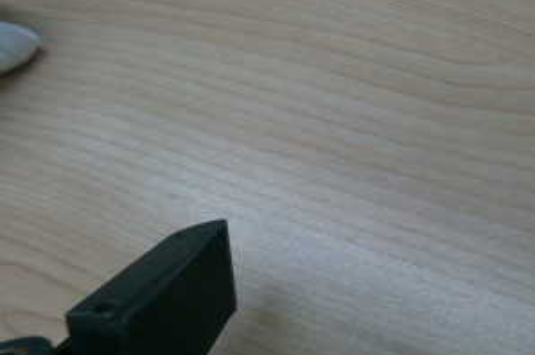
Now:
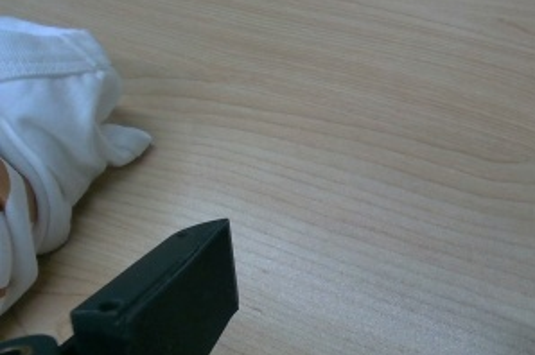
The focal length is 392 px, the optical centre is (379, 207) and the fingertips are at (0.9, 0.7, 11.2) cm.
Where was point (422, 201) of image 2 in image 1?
[370, 111]
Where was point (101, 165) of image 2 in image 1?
out of view
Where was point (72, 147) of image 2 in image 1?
out of view
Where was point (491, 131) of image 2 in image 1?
[460, 29]
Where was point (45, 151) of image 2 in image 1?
out of view
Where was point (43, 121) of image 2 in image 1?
out of view
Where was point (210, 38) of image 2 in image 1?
out of view
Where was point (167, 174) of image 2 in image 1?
[60, 84]
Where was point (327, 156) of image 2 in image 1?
[258, 61]
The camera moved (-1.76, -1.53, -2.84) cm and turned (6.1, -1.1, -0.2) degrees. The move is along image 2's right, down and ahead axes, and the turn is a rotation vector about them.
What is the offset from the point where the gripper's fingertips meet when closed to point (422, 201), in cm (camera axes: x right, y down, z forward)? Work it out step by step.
Match in image 1: (370, 111)
Lens distortion: small
Corrected for the turn = (370, 111) rotated by (-6.1, 1.1, 0.2) degrees = (378, 154)
Parallax in y = 154 - 201 = -47 px
Pixels from centre = 154 - 207 = -53 px
Depth = (focal length · move down - pixels from centre · move ahead) / parallax = (392 · (-1.53) - (-53) · (-2.84)) / (-47) = (-599.76 - 150.52) / (-47) = -750.28 / (-47) = 16.0 cm
Right of the camera = (x - centre x) · depth / focal length = (422 - 379) · 16.0 / 392 = 1.8 cm
Down from the camera = (y - centre y) · depth / focal length = (201 - 207) · 16.0 / 392 = -0.2 cm
Offset = (right, down, depth) - fingertips = (1.8, -0.2, 16.0) - (0.9, 0.7, 11.2) = (0.9, -0.9, 4.8) cm
Would closing now pinch that exact spot? no
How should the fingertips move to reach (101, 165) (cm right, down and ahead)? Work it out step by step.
Match in image 1: out of view, so can't triangulate
Depth by eye ≈ 16.7 cm
Right of the camera ≈ -12.0 cm
Down from the camera ≈ -1.8 cm
Offset = (right, down, depth) - fingertips = (-12.0, -1.8, 16.7) - (0.9, 0.7, 11.2) = (-12.9, -2.5, 5.5) cm
Would closing now pinch that exact spot? no
